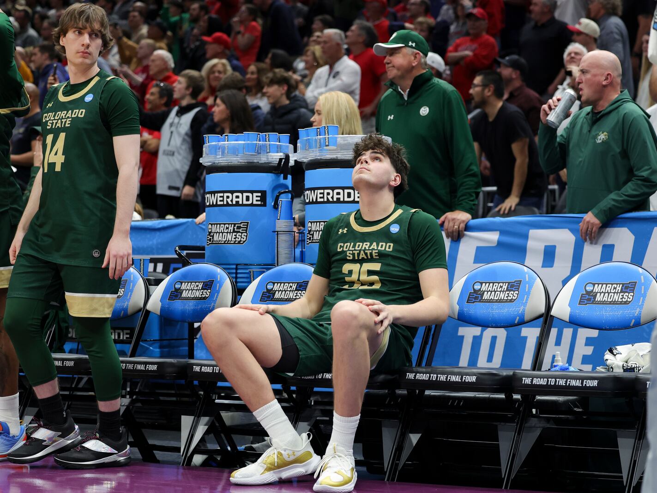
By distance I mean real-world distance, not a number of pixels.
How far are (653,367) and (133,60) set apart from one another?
2178 cm

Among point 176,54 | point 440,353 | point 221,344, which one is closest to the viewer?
point 221,344

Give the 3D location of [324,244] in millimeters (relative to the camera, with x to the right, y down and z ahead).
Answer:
(-18, -9, 8906)

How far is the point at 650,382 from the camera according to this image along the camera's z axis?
14.1ft

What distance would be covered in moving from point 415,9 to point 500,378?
13777mm

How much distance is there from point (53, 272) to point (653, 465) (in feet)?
15.2

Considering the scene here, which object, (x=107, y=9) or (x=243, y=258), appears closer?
(x=243, y=258)

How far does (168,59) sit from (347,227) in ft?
39.0

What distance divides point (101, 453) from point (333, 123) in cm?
384

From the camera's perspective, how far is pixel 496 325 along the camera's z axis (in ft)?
29.0

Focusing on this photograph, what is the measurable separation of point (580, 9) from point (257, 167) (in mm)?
10004

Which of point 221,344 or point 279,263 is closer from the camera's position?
point 221,344

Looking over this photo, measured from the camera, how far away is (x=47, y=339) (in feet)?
37.0

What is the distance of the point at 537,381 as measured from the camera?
25.1 feet

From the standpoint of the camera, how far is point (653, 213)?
31.4 feet

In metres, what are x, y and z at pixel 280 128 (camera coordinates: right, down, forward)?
(-0.41, -0.99, 15.10)

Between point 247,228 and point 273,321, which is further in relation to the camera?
point 247,228

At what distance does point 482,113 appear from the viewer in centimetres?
1546

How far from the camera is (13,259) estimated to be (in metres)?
8.85

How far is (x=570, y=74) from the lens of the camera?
1455cm

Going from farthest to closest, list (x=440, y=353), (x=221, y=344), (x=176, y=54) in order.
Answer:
(x=176, y=54), (x=440, y=353), (x=221, y=344)

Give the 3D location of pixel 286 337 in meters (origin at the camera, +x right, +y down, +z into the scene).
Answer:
(-0.18, 0.40, 8.00)

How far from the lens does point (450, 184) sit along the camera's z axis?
35.9ft
